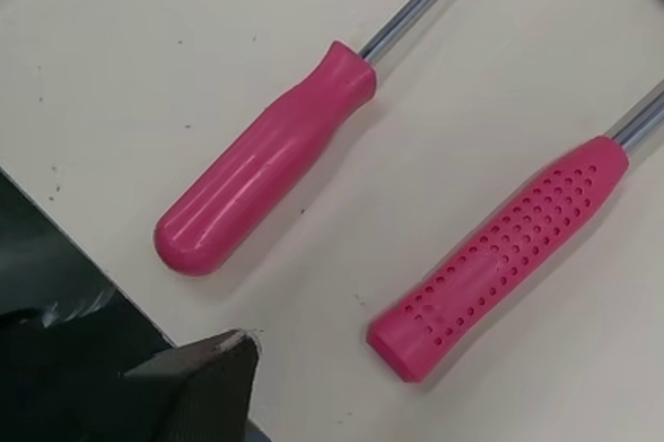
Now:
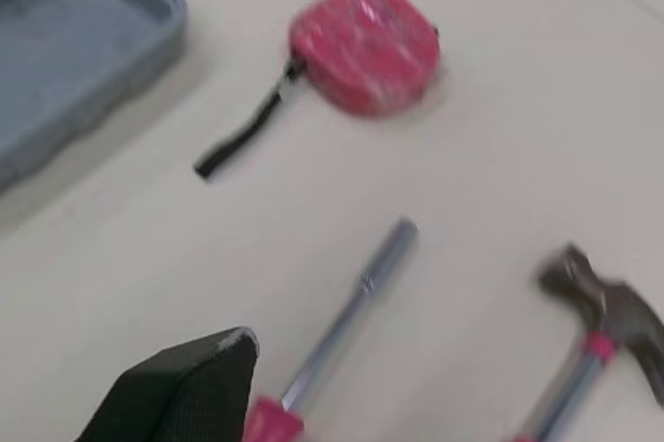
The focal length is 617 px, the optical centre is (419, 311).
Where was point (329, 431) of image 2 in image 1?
[403, 101]
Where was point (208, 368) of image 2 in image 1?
on the gripper
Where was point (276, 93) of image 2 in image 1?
out of view
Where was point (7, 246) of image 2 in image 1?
out of view
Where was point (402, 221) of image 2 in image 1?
out of view
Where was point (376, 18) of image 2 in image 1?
out of view
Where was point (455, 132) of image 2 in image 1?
out of view
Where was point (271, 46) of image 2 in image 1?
out of view
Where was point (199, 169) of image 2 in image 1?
out of view
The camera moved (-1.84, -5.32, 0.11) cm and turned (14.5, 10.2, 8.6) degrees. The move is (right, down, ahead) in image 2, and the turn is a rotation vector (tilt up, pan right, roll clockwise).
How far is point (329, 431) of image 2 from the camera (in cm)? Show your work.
Same point in image 1: (403, 101)
Lens distortion: small
Corrected for the turn = (403, 101) rotated by (-14.5, -10.2, -8.6) degrees = (276, 274)
Shift in y = 274 - 431 = -157 px
Pixels from centre = 274 - 311 = -37 px
Depth = (focal length × move down - pixels from centre × move ahead) / shift = (617 × (-5.32) - (-37) × 0.11) / (-157) = (-3282.44 - (-4.07)) / (-157) = -3278.37 / (-157) = 20.9 cm
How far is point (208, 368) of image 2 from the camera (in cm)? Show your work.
Same point in image 1: it moves with the camera, so can't triangulate
Depth by eye ≈ 8.0 cm
